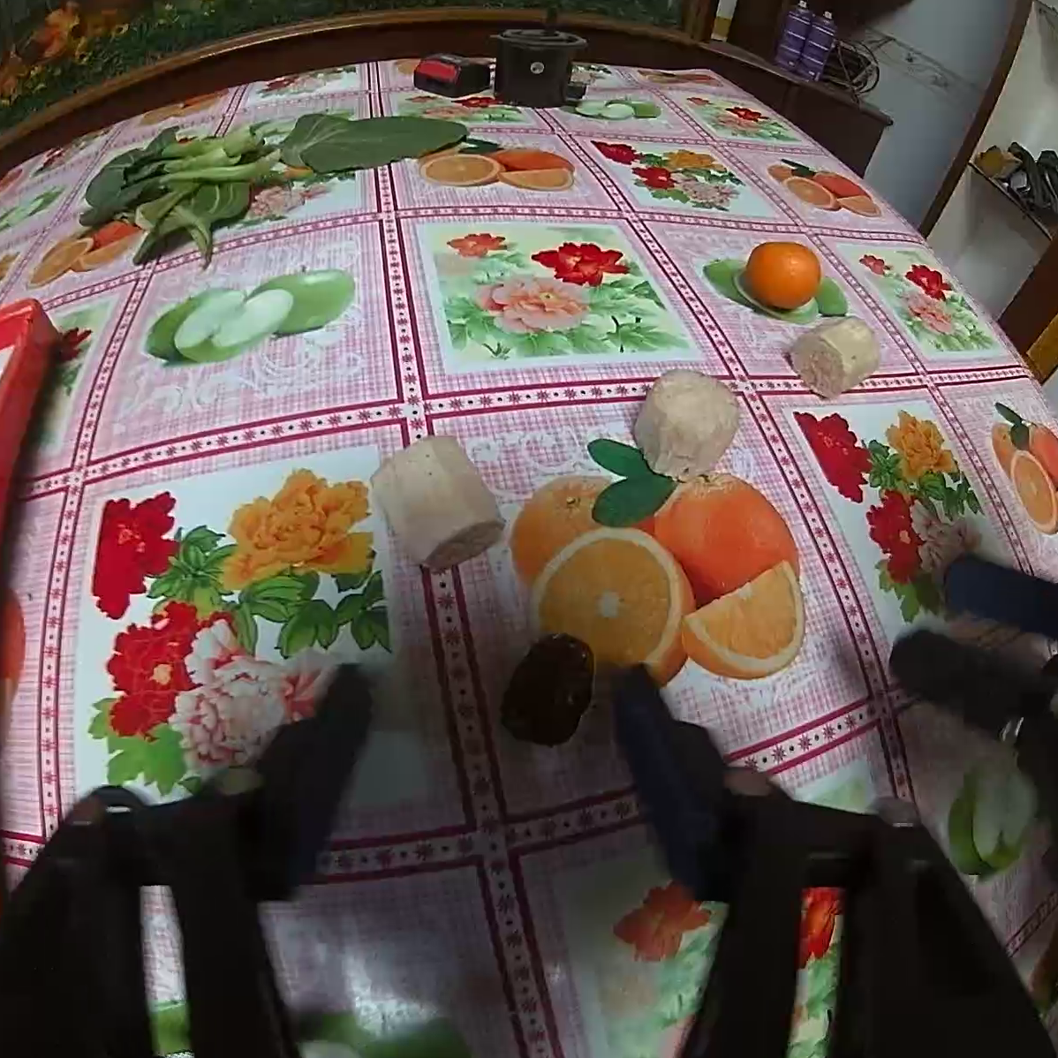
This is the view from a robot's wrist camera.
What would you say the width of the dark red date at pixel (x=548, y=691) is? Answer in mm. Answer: 18 millimetres
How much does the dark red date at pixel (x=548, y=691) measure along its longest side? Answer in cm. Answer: 2.6 centimetres
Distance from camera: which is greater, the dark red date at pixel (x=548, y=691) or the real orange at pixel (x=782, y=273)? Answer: The real orange
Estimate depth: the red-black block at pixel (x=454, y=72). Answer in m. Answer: 0.303 metres
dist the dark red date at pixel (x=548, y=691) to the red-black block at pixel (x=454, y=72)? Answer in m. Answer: 0.433 metres
